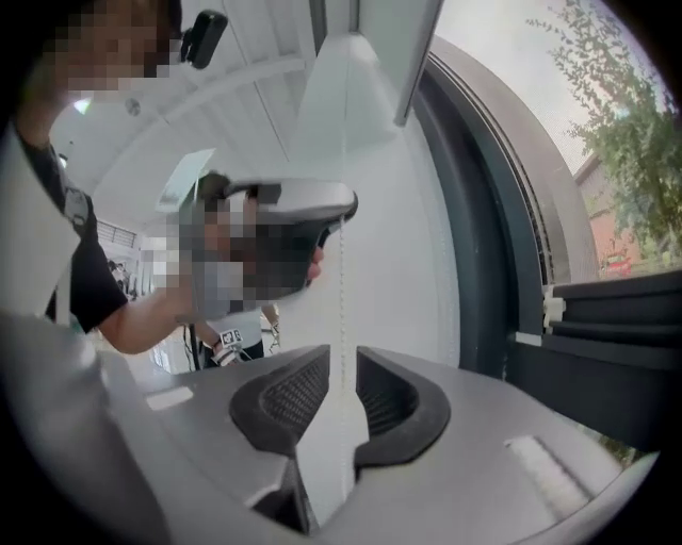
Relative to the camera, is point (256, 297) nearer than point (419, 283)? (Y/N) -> Y.
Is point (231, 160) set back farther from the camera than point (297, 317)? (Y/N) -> Y.
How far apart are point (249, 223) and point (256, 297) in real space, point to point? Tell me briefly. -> Roughly 6.5 centimetres in a straight line.
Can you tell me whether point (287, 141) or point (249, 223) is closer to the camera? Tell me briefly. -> Point (249, 223) is closer to the camera.
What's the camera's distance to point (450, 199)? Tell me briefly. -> Approximately 18.7 centimetres.
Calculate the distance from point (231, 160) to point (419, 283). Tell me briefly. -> Roughly 281.1 centimetres in a straight line.
